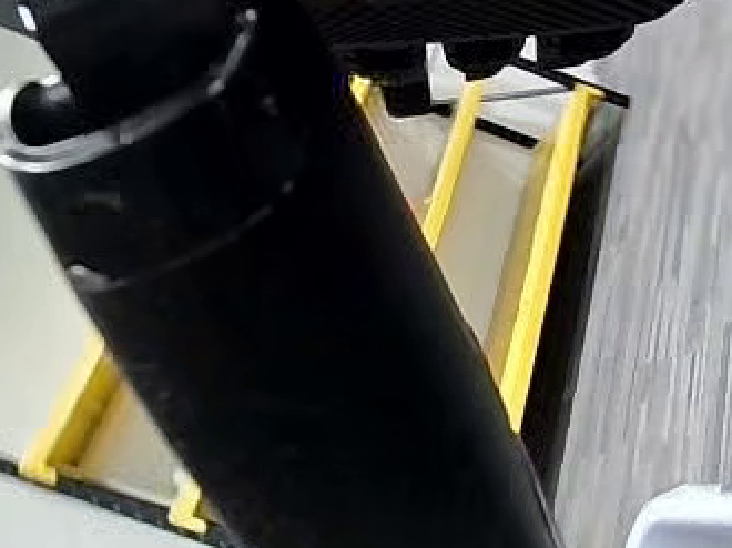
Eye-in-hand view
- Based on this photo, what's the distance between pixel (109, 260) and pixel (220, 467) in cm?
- 2.5 centimetres
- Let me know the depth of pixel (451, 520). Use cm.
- 7.8 centimetres
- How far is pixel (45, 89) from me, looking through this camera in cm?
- 6.3 centimetres
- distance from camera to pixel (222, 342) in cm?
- 6.6 centimetres
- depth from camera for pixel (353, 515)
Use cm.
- 7.5 centimetres
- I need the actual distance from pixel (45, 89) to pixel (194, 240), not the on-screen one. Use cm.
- 2.0 centimetres
